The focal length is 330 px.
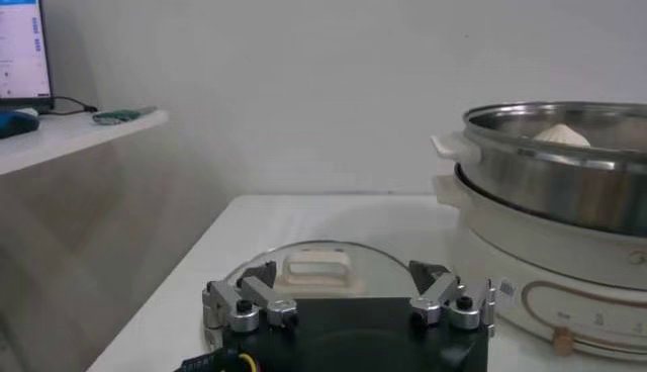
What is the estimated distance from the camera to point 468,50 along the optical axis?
63.4 centimetres

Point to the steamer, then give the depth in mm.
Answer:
(556, 162), 291 mm

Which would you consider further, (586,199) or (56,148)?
(56,148)

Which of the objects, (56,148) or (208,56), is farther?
(208,56)

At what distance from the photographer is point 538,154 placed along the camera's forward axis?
11.88 inches

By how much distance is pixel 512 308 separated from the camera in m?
0.365

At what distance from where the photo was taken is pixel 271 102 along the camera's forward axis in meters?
0.712

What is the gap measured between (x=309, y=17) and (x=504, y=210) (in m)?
0.513

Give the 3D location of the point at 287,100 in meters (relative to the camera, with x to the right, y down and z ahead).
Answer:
(-0.083, -0.188, 0.707)

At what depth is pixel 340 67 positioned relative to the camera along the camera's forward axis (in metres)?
0.671

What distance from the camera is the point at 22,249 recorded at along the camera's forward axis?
0.925m

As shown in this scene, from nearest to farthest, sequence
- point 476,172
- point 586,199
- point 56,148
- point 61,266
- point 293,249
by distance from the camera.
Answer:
point 586,199 < point 476,172 < point 56,148 < point 293,249 < point 61,266

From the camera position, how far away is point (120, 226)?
2.844 feet

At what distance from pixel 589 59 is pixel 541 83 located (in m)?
0.090

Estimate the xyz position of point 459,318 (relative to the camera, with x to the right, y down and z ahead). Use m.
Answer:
(0.060, 0.058, 0.148)

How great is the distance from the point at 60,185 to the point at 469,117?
0.958 meters

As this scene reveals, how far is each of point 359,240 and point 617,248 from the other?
35.1 cm

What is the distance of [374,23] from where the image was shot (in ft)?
2.081
